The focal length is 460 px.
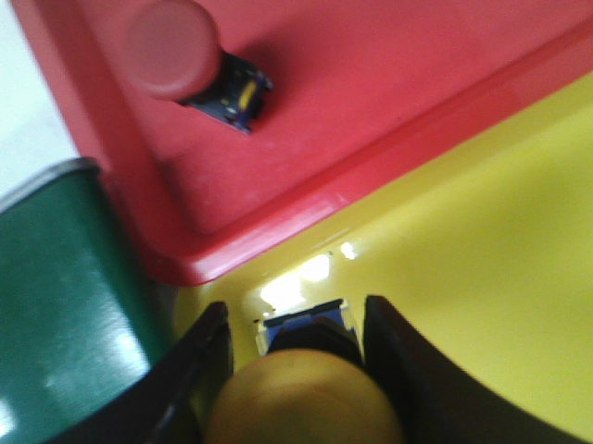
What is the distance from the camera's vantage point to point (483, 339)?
0.217 metres

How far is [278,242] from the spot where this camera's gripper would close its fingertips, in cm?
9.2

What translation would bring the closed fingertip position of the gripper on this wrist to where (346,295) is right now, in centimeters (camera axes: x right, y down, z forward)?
(2.4, 1.1, 11.4)

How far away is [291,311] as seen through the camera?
9.23 inches

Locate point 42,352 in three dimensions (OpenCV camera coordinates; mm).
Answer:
(-99, 56, 182)

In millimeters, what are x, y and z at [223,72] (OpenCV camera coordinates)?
(-29, -58, 192)

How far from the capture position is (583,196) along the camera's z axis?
212mm

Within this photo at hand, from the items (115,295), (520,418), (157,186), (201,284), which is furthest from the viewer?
(157,186)

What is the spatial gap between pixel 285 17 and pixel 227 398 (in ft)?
0.697

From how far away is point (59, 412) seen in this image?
0.179 m

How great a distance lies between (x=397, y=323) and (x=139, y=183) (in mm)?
173

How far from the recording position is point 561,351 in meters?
0.211

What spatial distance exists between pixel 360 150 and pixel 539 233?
9.2cm

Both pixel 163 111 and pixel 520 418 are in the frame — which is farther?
pixel 163 111

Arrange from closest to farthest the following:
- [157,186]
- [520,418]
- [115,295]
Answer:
[520,418] → [115,295] → [157,186]

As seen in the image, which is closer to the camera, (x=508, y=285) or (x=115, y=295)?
(x=115, y=295)

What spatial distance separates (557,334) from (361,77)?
154 mm

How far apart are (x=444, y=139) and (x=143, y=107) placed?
6.39 inches

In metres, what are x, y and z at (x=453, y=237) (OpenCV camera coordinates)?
(0.077, 0.012, 0.221)

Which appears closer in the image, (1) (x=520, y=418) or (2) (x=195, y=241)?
(1) (x=520, y=418)

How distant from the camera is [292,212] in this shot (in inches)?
8.09

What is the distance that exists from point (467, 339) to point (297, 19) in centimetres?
18.3

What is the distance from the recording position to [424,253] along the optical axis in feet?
0.734

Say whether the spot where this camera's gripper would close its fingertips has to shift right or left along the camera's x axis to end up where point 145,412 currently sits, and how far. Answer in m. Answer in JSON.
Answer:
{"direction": "left", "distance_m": 0.025}

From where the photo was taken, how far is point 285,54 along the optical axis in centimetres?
24.3

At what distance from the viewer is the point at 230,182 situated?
244 mm

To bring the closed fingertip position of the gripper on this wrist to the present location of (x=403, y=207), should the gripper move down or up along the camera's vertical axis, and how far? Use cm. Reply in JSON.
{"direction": "up", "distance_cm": 3.4}
